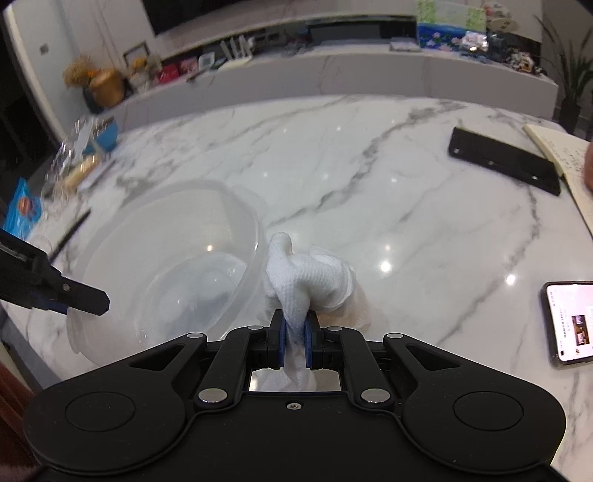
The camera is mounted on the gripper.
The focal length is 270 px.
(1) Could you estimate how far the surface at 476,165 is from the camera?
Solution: approx. 11 in
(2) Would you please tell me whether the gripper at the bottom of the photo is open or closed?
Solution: The gripper is closed, with its jaws pinched together.
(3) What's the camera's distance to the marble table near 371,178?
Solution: approx. 12 in
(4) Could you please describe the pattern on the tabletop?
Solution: The tabletop is white with grey, marble-like veins.
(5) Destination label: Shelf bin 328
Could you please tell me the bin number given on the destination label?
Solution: The bin number on the destination label is 328.
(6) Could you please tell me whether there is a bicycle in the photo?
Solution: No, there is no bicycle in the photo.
